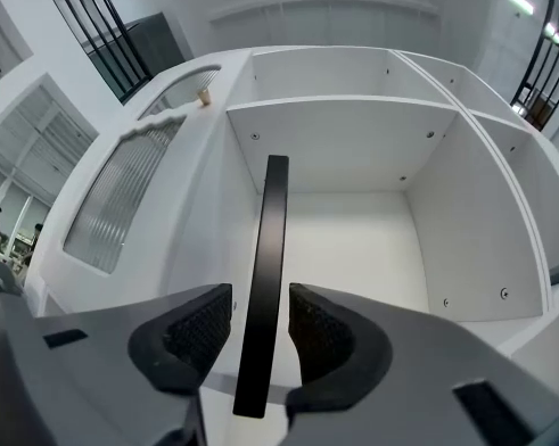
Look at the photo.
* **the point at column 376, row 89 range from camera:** 40.4 centimeters
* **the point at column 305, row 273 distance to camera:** 35.4 centimeters
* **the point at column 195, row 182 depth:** 16.0 centimeters
